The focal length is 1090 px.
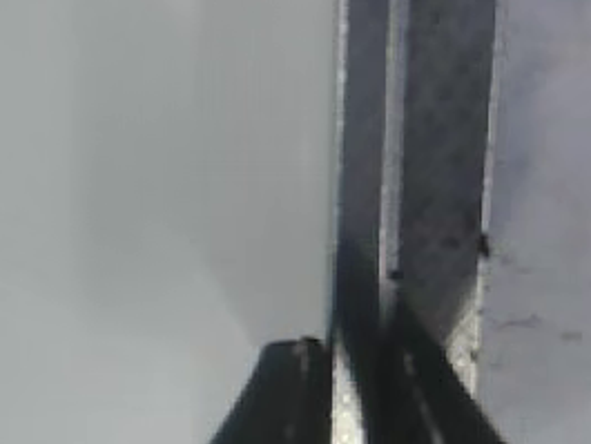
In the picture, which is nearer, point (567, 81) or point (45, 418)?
point (567, 81)

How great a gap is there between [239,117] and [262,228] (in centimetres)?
1.3

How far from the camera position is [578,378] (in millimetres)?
118

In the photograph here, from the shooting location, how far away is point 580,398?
0.119m

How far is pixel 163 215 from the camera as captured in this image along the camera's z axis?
0.117 metres

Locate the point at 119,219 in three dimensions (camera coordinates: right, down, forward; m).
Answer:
(-0.019, 0.000, 0.118)

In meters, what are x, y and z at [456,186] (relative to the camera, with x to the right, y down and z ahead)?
(0.016, -0.004, 0.110)

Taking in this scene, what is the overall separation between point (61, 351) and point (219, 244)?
0.073 feet

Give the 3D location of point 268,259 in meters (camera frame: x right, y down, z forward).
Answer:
(-0.003, 0.004, 0.118)

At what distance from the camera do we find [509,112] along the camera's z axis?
4.23 inches

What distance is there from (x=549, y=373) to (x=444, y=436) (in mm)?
27

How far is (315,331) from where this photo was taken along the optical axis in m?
0.121

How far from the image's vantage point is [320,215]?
0.116 metres

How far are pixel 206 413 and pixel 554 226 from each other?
44mm

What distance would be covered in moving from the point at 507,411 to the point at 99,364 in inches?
1.78

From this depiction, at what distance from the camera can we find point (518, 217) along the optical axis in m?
0.111

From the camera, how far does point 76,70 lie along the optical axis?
112mm

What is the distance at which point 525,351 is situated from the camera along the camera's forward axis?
4.60 inches
